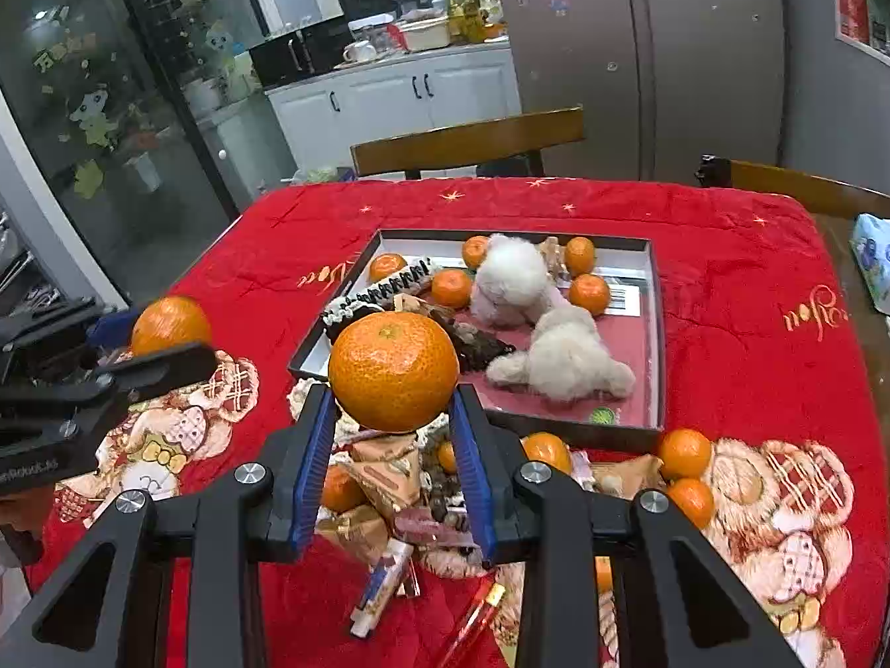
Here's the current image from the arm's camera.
Tell me the distance from the viewpoint to the tangerine at (393,366). Answer in cm. Leave out the unit.
=> 10.8
how wide would u say the tangerine at (393,366) is
Answer in cm. Leave out the unit.
=> 3.7
closer one? the tray / the small tube at (482,608)
=> small tube
